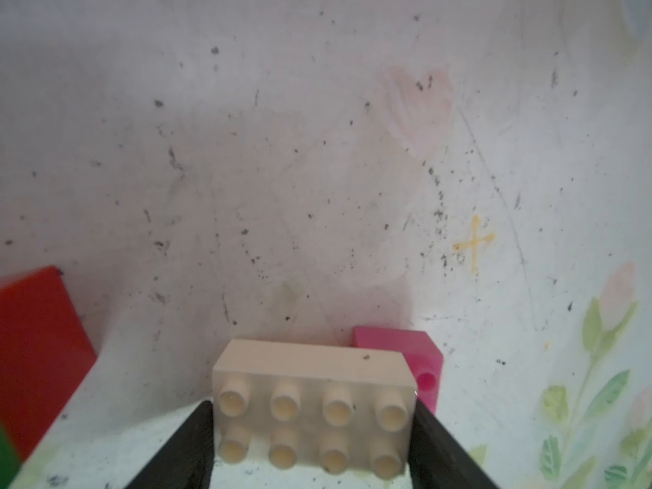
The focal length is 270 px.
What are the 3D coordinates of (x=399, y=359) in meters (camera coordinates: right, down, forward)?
(0.025, 0.037, 0.094)

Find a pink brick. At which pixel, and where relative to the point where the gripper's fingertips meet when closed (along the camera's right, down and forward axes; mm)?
(414, 355), offset (40, -13, 17)

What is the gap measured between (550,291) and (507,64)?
0.391 ft

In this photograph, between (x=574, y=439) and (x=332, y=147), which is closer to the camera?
(x=332, y=147)

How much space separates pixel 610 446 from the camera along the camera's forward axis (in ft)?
0.772

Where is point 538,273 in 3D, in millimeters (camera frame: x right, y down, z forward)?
(119, 16, 161)

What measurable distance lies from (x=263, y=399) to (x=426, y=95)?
121 millimetres

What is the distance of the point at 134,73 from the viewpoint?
78 millimetres

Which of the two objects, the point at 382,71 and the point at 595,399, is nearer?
the point at 382,71

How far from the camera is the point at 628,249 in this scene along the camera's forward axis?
0.621ft

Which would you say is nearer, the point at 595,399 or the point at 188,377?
the point at 188,377

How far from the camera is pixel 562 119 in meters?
0.146

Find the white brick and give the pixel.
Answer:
(308,359)

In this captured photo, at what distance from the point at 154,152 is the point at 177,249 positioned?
29 millimetres

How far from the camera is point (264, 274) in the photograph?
10.2 cm

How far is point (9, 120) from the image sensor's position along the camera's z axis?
6.9cm

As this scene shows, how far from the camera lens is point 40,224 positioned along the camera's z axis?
0.244 feet

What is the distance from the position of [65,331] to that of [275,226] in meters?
0.069

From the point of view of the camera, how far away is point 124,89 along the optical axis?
0.254 ft
